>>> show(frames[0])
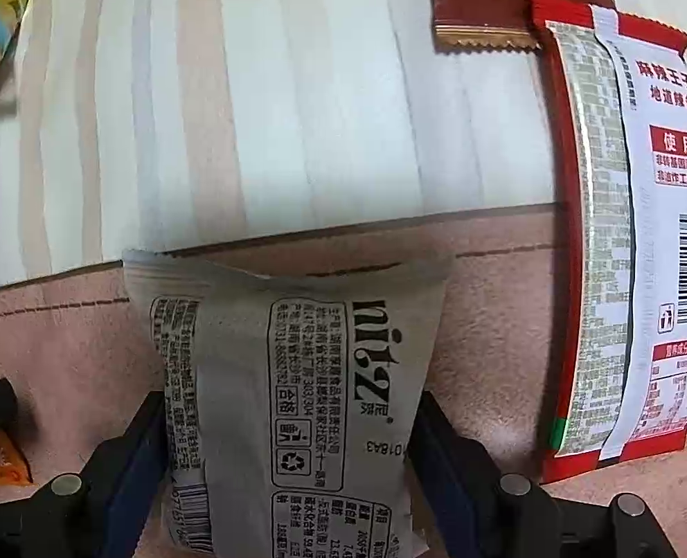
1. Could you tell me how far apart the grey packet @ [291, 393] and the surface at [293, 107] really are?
64 millimetres.
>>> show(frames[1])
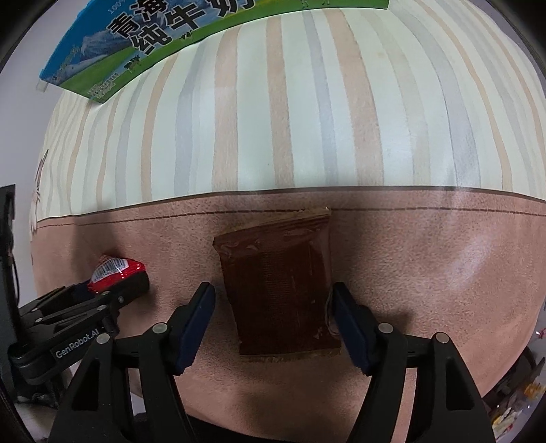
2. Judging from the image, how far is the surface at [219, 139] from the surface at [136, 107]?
100 millimetres.
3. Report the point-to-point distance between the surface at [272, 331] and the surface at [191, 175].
96 millimetres.
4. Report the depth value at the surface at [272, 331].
104 millimetres.
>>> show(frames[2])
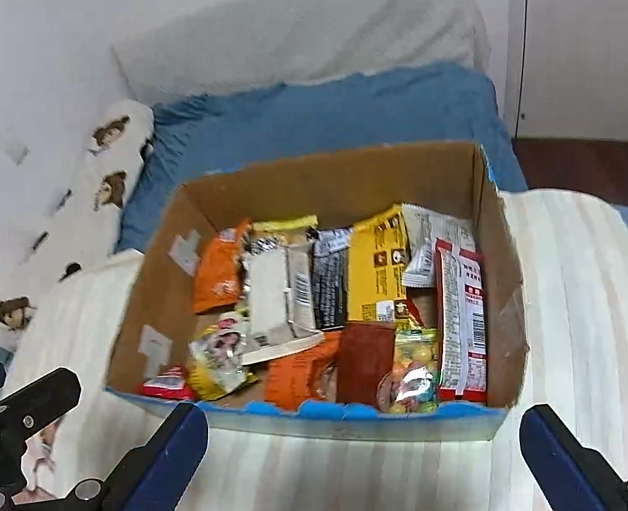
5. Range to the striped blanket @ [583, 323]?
292 millimetres.
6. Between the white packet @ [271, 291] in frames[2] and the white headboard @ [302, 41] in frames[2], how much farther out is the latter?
1064 millimetres.
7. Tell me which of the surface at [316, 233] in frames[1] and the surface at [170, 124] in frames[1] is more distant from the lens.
The surface at [170, 124] in frames[1].
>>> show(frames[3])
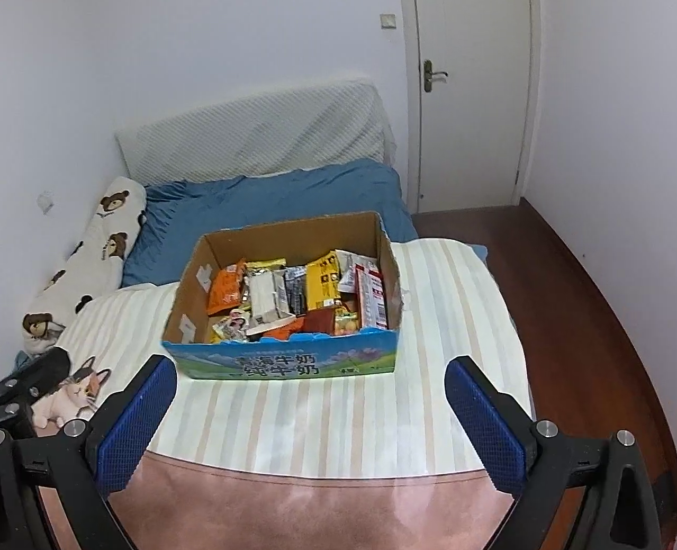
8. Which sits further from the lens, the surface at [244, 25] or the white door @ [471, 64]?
The white door @ [471, 64].
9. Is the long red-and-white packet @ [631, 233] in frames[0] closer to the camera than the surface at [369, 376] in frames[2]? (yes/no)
Yes.
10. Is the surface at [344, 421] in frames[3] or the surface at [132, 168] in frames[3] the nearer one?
The surface at [344, 421] in frames[3].
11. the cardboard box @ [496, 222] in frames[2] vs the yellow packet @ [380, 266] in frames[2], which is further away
The yellow packet.
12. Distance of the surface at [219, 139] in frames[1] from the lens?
104 millimetres.
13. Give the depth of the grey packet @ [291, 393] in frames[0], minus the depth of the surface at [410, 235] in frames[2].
-286 millimetres.
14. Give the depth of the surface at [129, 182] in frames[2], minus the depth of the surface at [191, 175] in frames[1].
1137 millimetres.
